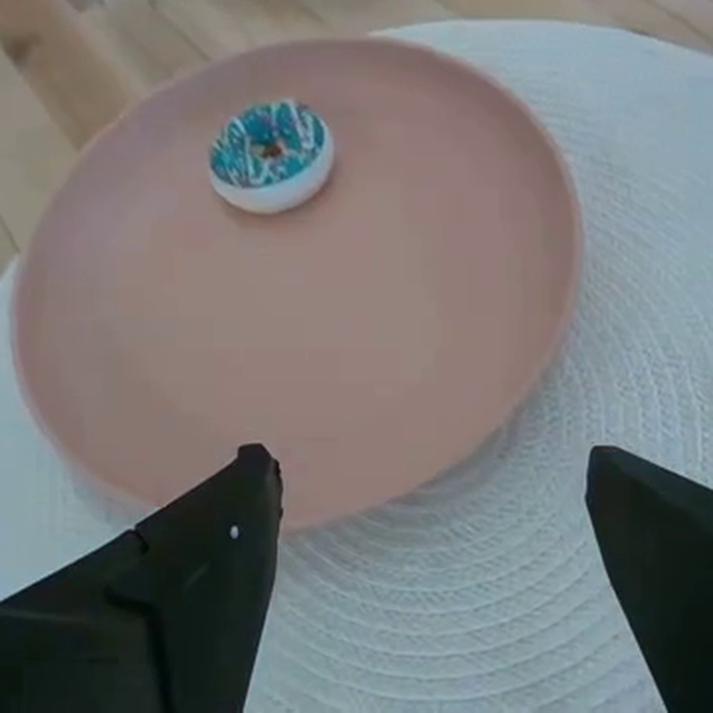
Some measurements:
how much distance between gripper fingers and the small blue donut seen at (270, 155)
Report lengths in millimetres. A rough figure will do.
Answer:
170
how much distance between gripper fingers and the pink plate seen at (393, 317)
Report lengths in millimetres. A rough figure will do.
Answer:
118
